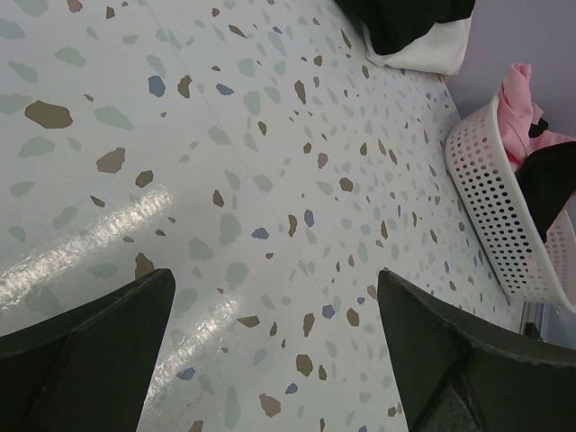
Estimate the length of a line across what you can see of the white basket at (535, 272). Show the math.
Actual size: about 30.9 cm
Edge pixels: (471, 115), (559, 304)
Size in pixels = sqrt((559 - 471)^2 + (304 - 115)^2) = 208 px
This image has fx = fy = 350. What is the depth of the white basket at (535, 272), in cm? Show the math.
Depth = focal length * actual size / size in pixels = 350 * 30.9 / 208 = 52.0 cm
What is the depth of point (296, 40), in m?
0.357
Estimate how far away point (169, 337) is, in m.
0.206
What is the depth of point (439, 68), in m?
0.550
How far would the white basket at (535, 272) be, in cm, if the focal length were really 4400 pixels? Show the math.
Depth = focal length * actual size / size in pixels = 4400 * 30.9 / 208 = 653.7 cm
